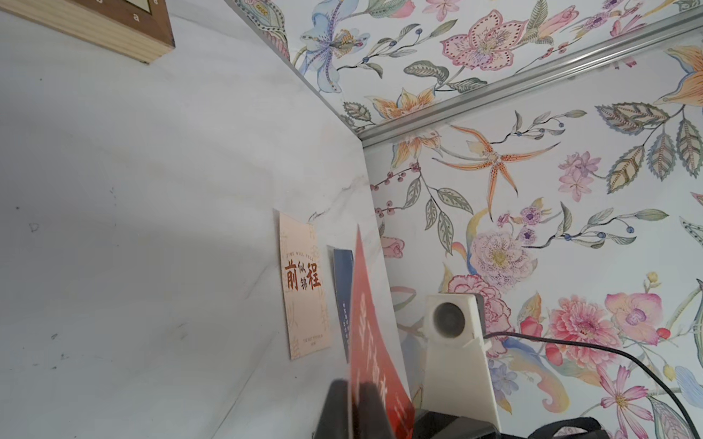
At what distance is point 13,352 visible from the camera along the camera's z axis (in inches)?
6.71

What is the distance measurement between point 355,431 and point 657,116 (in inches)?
33.82

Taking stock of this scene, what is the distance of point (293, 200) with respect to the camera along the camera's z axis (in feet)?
1.49

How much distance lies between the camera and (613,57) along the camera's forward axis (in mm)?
698

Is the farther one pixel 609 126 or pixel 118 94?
pixel 609 126

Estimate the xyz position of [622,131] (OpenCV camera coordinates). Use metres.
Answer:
(0.536, -0.165, 0.685)

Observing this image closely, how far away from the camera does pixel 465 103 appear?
793 millimetres

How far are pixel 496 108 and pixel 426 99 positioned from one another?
0.517 ft

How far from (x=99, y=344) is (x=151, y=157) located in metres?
0.12

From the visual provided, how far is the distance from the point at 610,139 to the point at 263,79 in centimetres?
67.1

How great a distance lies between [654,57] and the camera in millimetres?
682

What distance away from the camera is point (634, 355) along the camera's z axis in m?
0.63

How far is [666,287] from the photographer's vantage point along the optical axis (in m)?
0.62

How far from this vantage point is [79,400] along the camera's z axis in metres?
0.19

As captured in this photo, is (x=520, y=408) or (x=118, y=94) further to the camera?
(x=520, y=408)

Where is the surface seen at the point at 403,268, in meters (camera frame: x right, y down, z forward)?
(0.119, 0.101, 0.812)

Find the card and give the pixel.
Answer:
(369,311)

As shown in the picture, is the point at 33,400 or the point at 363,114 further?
the point at 363,114
